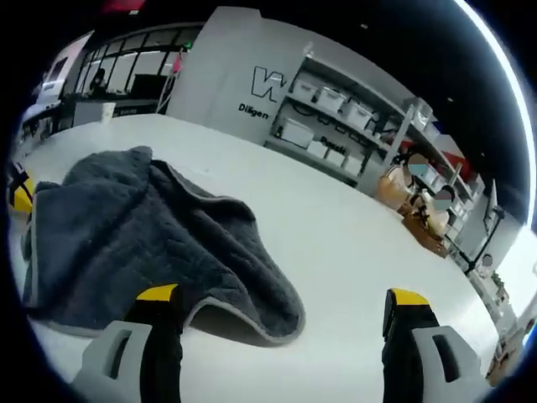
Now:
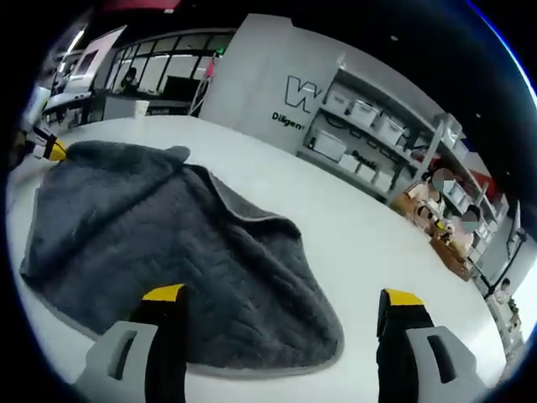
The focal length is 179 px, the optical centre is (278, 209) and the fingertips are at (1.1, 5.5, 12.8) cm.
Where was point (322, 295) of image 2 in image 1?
[280, 273]
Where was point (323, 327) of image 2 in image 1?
[282, 302]
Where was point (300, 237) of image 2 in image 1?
[255, 222]
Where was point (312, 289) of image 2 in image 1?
[269, 268]
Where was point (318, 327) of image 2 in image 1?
[277, 302]
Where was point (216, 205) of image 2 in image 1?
[178, 192]
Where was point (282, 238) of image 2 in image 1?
[238, 222]
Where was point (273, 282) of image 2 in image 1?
[231, 259]
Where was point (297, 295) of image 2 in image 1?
[254, 270]
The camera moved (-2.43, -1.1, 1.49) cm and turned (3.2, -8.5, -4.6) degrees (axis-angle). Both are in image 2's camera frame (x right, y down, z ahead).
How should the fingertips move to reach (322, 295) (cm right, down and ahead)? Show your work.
Same point in image 1: (280, 273)
Lens distortion: too large to triangulate
Depth ≈ 18.2 cm
Right of the camera ≈ 5.1 cm
Down from the camera ≈ 9.9 cm
Offset = (right, down, depth) − fingertips = (5.1, 9.9, 18.2) − (1.1, 5.5, 12.8) = (4.0, 4.4, 5.4) cm
Between the fingers? no
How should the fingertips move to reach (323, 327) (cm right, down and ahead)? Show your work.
Same point in image 1: (282, 302)
Lens distortion: too large to triangulate
Depth ≈ 14.5 cm
Right of the camera ≈ 4.5 cm
Down from the camera ≈ 11.8 cm
Offset = (right, down, depth) − fingertips = (4.5, 11.8, 14.5) − (1.1, 5.5, 12.8) = (3.4, 6.3, 1.7) cm
Between the fingers? no
